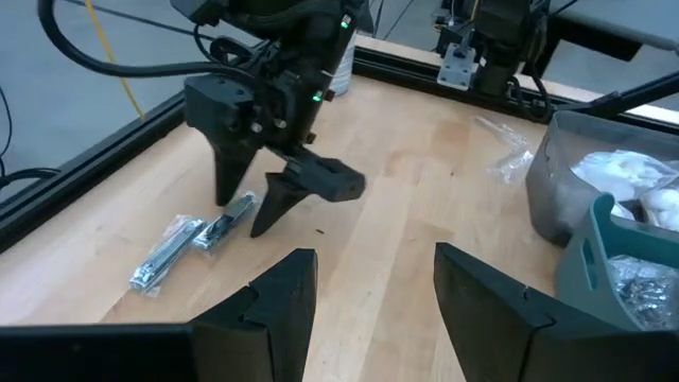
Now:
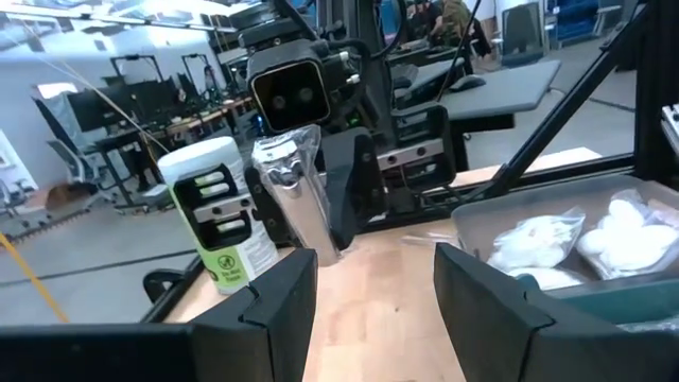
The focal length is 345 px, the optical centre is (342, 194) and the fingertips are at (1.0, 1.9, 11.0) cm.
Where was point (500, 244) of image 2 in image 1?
[590, 160]
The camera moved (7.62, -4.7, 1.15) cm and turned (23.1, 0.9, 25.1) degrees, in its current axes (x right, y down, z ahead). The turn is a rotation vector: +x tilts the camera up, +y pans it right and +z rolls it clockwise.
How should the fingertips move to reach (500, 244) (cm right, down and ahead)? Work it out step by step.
In image 1: (590, 160)
Lens distortion: small
With the camera's turn undone = (590, 160) rotated by (-23.1, -0.9, -25.1) degrees = (570, 196)
Shift in x = 570 - 500 = 70 px
Pixels from centre = 570 - 342 = 228 px
Depth = (focal length × move right - pixels from centre × move ahead) / shift = (345 × 7.62 - 228 × 1.15) / 70 = (2628.9 - 262.2) / 70 = 2366.7 / 70 = 33.8 cm
Right of the camera ≈ 15.7 cm
Down from the camera ≈ 5.0 cm
From the fingertips = (right, down, depth) - fingertips = (15.7, 5.0, 33.8) - (1.0, 1.9, 11.0) = (14.7, 3.1, 22.8) cm
If I closed now, would that point be between the fingertips? no
